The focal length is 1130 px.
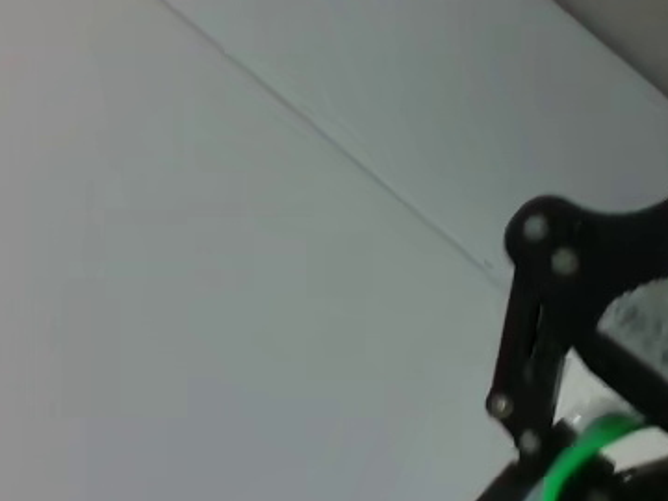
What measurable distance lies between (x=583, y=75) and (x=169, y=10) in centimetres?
38.2

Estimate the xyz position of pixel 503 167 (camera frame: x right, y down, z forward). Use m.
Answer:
(0.122, -0.059, 0.819)

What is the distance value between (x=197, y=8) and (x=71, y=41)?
10.5 cm

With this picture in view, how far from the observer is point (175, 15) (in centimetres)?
71.1

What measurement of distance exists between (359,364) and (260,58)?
21.9cm

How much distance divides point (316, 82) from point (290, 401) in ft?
0.801

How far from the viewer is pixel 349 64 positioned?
0.783 m

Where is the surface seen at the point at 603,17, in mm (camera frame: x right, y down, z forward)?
(227, -197, 972)

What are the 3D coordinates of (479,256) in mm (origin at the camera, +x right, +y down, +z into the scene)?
(97, 4, 756)

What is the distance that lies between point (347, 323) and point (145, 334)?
0.438 feet

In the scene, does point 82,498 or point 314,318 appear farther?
point 314,318

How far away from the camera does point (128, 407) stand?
547 millimetres

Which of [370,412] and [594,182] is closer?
[370,412]

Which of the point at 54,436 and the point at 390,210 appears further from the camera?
the point at 390,210

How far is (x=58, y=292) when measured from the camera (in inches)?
22.03

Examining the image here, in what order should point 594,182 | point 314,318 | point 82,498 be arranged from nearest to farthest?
point 82,498
point 314,318
point 594,182

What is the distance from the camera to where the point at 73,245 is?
57.8 centimetres

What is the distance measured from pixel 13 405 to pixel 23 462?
0.028 meters

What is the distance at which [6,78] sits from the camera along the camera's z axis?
0.610 meters

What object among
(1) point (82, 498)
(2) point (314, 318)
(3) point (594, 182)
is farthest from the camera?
(3) point (594, 182)

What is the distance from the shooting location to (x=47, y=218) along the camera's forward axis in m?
0.578

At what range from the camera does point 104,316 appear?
1.860 feet

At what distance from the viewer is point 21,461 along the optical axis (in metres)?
0.503
